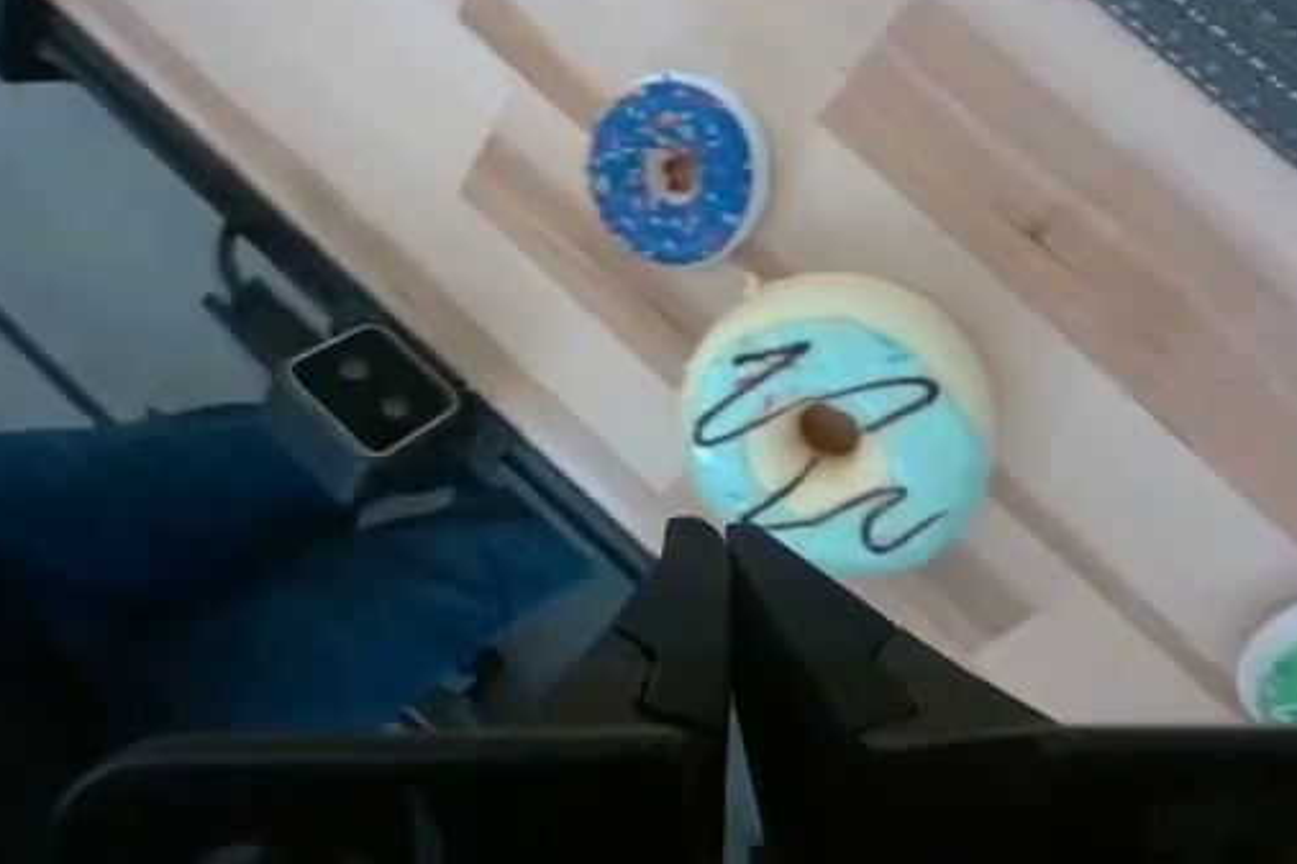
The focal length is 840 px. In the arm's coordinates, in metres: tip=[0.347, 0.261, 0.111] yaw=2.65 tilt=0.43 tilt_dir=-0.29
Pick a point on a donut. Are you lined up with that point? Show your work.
Donut: pixel (836, 403)
Spot straight below the gripper: (872, 321)
Gap right in the image ≈ -0.006 m
Gap up in the image ≈ -0.021 m
Image right, in the arm's axes = (cos(yaw), sin(yaw)) = (cos(2.65), sin(2.65)) = (-0.882, 0.472)
Image up, in the arm's axes = (-sin(yaw), cos(yaw)) = (-0.472, -0.882)
Move = gap right · image right + gap up · image up = -0.006 · (-0.882, 0.472) + (-0.021) · (-0.472, -0.882) = (0.015, 0.016) m
Goal = tip + move = (0.347, 0.261) + (0.015, 0.016) = (0.362, 0.277) m
Distance to move = √(0.015² + 0.016²) = 0.022 m
Lined up (within 0.02 m)? 0.022 ≥ 0.02, so no
